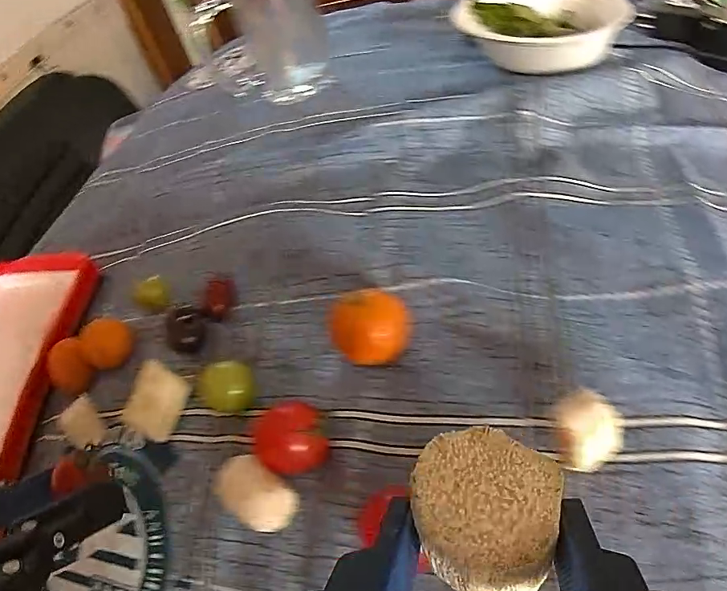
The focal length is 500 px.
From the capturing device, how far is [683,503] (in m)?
0.142

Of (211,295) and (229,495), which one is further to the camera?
(211,295)

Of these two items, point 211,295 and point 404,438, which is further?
point 211,295

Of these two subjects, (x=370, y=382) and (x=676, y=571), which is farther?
(x=370, y=382)

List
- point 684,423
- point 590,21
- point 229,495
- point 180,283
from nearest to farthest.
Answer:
point 684,423, point 229,495, point 180,283, point 590,21

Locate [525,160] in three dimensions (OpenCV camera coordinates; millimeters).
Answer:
(99, -89, 296)

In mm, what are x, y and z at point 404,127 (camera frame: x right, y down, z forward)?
(23, -116, 327)

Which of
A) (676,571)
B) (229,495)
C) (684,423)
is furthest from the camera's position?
(229,495)

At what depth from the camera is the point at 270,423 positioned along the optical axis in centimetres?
19.9

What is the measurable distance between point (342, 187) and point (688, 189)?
22.2 centimetres

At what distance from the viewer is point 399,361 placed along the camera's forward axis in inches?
8.96

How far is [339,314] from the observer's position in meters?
0.224

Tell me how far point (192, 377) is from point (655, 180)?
0.292m

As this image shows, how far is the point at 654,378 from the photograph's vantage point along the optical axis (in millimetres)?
178

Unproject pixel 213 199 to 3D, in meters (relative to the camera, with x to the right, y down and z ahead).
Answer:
(-0.121, -0.078, 0.378)

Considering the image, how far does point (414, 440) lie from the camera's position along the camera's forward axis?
20.1cm

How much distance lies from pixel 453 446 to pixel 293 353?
0.157m

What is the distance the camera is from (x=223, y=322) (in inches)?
11.19

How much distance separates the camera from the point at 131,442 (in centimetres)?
25.3

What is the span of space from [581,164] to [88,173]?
4.062 ft

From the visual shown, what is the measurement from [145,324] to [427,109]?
0.773ft

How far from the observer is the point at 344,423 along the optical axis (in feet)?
0.703

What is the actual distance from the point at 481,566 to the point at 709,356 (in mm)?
157
